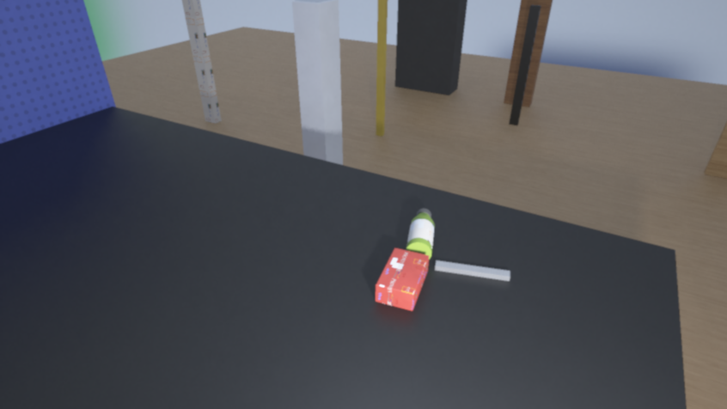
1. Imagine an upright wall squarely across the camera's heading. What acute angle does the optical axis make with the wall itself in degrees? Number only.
58
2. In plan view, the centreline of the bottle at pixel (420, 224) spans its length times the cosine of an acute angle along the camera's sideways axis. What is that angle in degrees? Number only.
79
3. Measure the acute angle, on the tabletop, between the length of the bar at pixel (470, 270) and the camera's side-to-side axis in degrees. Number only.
13
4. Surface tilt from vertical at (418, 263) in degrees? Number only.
90
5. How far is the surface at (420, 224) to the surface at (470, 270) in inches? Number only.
5.1
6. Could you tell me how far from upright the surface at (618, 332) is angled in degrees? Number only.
90
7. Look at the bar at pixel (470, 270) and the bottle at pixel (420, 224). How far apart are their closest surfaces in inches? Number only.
0.5
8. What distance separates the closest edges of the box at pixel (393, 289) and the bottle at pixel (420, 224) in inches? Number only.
0.6
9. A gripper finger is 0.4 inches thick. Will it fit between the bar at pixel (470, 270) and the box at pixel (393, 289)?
Yes
